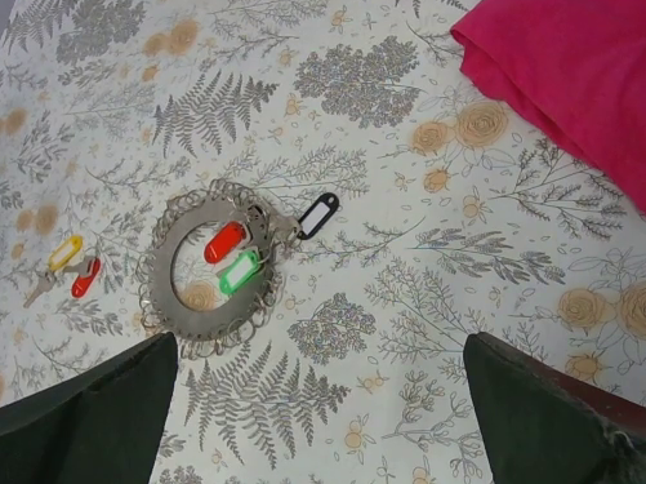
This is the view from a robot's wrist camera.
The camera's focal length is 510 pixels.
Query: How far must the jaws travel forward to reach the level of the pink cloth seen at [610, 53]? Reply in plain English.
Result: Around 0.258 m to go.
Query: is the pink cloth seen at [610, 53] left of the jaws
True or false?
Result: false
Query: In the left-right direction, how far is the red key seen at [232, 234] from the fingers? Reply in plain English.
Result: Estimate: 0.084 m left.
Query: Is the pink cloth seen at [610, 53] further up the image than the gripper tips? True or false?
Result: True.
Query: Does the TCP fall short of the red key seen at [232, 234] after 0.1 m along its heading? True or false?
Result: true
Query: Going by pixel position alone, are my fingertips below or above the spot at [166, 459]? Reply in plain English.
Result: In the photo, the fingertips are above the spot at [166, 459].
